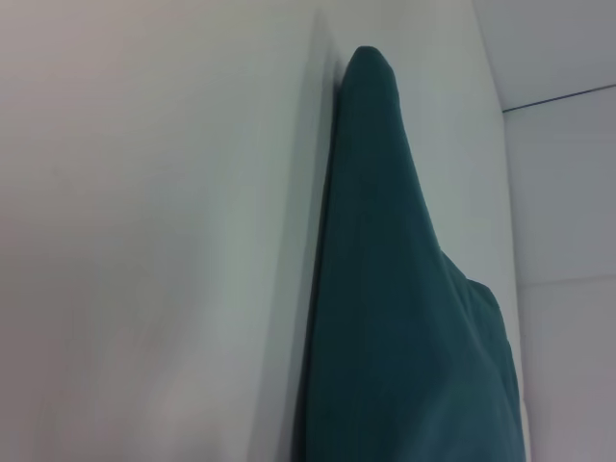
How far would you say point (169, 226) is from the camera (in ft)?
0.58

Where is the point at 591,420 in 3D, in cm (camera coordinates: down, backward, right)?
(25.4, -81.1, 39.8)

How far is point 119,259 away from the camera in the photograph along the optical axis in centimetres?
15.5

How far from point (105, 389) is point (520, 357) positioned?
0.85m

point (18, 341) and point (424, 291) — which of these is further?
point (424, 291)

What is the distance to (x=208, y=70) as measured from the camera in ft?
0.69

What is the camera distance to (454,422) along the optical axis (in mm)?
239

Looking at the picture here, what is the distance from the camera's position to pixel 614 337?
85.4 centimetres

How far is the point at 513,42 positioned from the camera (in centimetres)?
102.3

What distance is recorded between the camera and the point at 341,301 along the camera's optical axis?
0.25m

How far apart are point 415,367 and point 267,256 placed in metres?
0.07

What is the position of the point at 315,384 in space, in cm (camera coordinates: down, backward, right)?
(6.0, -23.5, 0.6)

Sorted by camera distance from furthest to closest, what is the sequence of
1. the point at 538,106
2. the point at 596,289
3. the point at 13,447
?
the point at 538,106 → the point at 596,289 → the point at 13,447

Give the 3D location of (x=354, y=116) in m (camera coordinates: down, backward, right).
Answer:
(-0.061, -0.302, 0.027)

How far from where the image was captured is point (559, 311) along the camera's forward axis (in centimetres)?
91.5

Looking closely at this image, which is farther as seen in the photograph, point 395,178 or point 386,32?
point 386,32

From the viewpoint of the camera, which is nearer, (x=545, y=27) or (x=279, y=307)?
(x=279, y=307)

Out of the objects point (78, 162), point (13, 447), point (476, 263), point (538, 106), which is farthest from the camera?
point (538, 106)

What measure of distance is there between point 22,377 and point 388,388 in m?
0.14

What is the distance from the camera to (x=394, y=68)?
45.0 cm

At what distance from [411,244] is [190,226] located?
0.11m

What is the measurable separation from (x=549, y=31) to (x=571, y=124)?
180 millimetres

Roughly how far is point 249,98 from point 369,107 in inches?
3.47
